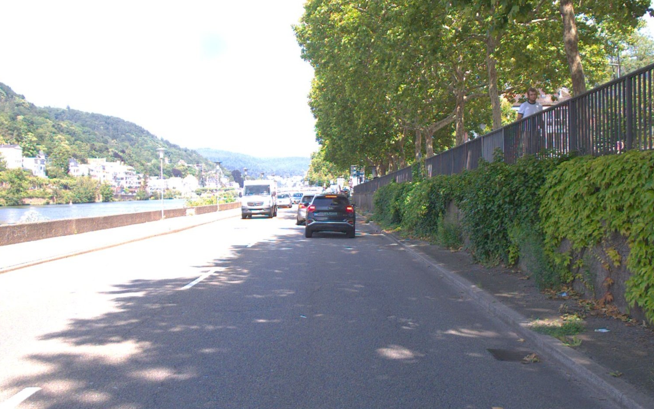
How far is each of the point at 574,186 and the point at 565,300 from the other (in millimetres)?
1451

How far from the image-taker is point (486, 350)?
7152 millimetres

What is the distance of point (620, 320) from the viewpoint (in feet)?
25.2

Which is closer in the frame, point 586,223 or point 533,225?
point 586,223

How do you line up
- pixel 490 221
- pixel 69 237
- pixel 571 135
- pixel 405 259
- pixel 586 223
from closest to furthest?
pixel 586 223
pixel 571 135
pixel 490 221
pixel 405 259
pixel 69 237

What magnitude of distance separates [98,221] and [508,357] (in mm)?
25816

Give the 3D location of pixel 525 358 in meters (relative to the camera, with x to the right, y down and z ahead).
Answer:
(1.96, 1.44, 6.90)

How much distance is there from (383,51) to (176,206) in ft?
76.8

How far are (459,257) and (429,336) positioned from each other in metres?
7.96

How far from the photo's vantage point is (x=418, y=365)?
6.48 m

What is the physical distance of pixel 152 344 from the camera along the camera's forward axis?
7.17 metres

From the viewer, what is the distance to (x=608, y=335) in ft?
23.2

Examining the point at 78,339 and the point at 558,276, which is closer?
the point at 78,339

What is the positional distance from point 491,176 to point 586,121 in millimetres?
3359

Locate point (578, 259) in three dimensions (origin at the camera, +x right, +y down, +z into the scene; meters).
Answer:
(3.48, 0.73, 9.65)

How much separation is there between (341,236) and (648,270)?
712 inches

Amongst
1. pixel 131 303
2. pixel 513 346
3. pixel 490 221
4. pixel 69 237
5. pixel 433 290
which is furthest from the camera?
pixel 69 237

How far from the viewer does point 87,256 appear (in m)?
18.7

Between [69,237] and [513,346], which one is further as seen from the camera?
[69,237]

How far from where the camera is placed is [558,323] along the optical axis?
7.68 metres

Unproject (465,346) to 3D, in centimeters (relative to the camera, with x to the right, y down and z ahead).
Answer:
(146, 143, 736)

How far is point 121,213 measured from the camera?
112ft

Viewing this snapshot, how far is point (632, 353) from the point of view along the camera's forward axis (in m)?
6.25
